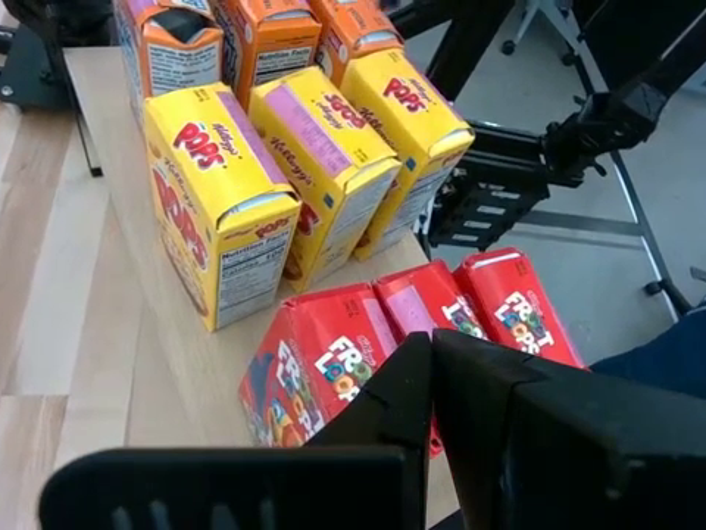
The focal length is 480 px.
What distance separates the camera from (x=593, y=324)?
166.9 centimetres

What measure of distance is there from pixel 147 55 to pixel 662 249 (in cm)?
224.7

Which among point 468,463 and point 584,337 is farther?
point 584,337

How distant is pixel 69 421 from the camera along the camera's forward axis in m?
0.381

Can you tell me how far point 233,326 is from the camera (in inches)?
11.87

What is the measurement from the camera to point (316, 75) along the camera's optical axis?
0.244 m

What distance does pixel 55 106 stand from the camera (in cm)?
47.3

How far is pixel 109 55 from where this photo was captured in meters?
0.369

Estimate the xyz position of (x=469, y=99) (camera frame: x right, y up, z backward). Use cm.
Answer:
(52.2, 73.7, -209.3)

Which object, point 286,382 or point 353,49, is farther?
point 353,49

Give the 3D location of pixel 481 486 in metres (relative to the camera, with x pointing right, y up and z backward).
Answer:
(0.017, -0.030, -0.062)

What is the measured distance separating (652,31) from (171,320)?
2.591m

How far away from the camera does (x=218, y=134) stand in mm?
220

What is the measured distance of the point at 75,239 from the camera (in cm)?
44.4

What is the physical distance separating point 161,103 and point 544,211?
187.8 cm

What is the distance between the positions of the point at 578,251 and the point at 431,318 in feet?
6.059

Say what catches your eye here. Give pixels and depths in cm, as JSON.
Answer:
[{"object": "shelf", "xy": [215, 380], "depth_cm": 28.5}, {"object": "end yellow box", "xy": [221, 202], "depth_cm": 20.4}]

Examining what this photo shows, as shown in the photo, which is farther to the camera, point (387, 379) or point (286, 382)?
point (286, 382)
